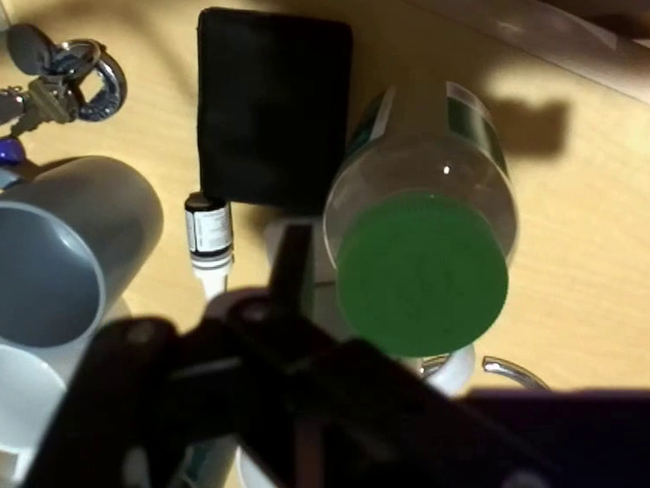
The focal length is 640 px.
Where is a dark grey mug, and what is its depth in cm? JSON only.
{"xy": [47, 249], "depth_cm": 39.1}
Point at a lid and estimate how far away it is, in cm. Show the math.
Location: (419, 259)
Endpoints: (338, 276), (506, 272)
Span in the image = √((506 - 338)² + (276 - 272)²) = 168 px
Physical span ≈ 5.7 cm
Depth = focal length · physical span / span in the image = 640 · 5.7 / 168 = 21.7 cm
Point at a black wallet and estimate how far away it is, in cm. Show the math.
Location: (272, 57)
Endpoints: (263, 204), (276, 13)
Span in the image = √((276 - 263)² + (204 - 13)²) = 191 px
Physical span ≈ 10.8 cm
Depth = focal length · physical span / span in the image = 640 · 10.8 / 191 = 36.2 cm
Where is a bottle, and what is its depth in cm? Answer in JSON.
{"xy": [419, 209], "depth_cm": 21.2}
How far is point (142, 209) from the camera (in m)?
0.383
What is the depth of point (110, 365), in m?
0.099
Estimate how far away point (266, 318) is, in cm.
11.3
